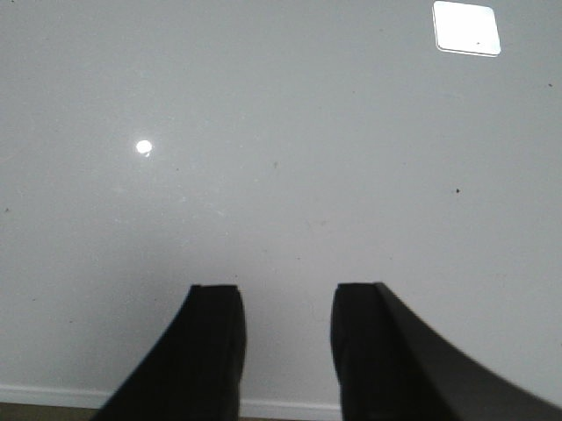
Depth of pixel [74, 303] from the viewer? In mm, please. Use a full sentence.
Looking through the camera, pixel [74, 303] is about 292 mm away.
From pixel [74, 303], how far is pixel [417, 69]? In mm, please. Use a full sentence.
The distance of pixel [74, 303] from pixel [417, 69] is about 349 mm.
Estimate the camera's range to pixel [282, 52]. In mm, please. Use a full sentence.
The distance from the camera to pixel [282, 52] is 402 mm.
